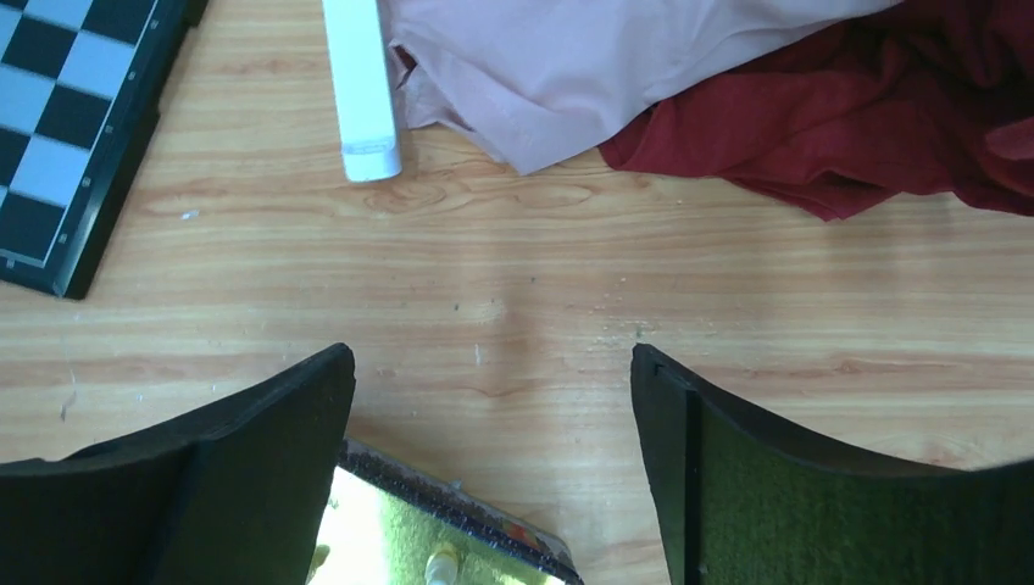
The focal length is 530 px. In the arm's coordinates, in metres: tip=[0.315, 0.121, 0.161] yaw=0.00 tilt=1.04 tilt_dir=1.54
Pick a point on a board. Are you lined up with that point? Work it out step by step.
Board: pixel (88, 49)
Going straight down, the gripper lands at: (491, 370)
Gap right in the image ≈ -0.223 m
Gap up in the image ≈ 0.173 m
Image right, in the arm's axes = (cos(yaw), sin(yaw)) = (cos(0.00), sin(0.00)) = (1.000, 0.000)
Image up, in the arm's axes = (-sin(yaw), cos(yaw)) = (0.000, 1.000)
Move = gap right × image right + gap up × image up = -0.223 × (1.000, 0.000) + 0.173 × (0.000, 1.000) = (-0.223, 0.173) m
Goal = tip + move = (0.315, 0.121) + (-0.223, 0.173) = (0.092, 0.294) m
Length of the move = √((-0.223)² + 0.173²) = 0.282 m
Lined up (within 0.02 m)? 0.282 ≥ 0.02, so no
